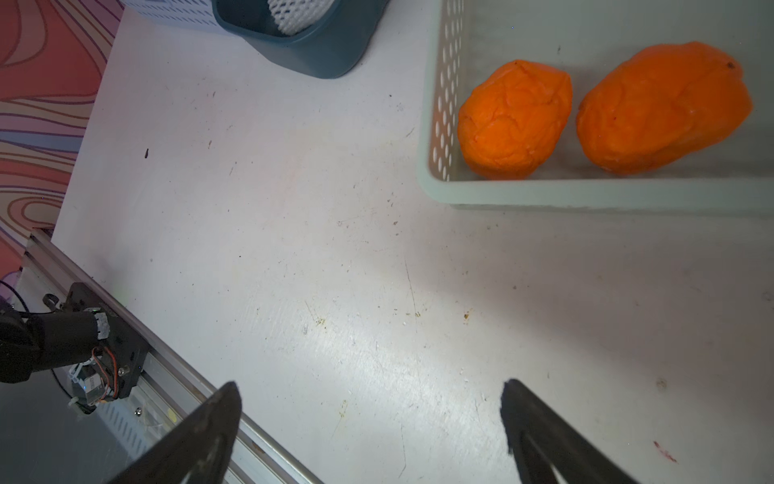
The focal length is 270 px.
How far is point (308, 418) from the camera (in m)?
0.250
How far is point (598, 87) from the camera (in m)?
0.159
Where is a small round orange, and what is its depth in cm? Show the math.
Position in the image: (514, 113)
Edge pixels: (468, 97), (557, 140)
Span in the image = sqrt((557 - 468)^2 + (140 - 97)^2) = 99 px
Physical span ≈ 5.8 cm
Distance = focal length * physical span / span in the image = 270 * 5.8 / 99 = 15.8 cm
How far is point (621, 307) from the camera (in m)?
0.178
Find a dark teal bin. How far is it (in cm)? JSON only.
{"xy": [323, 51], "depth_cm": 24.0}
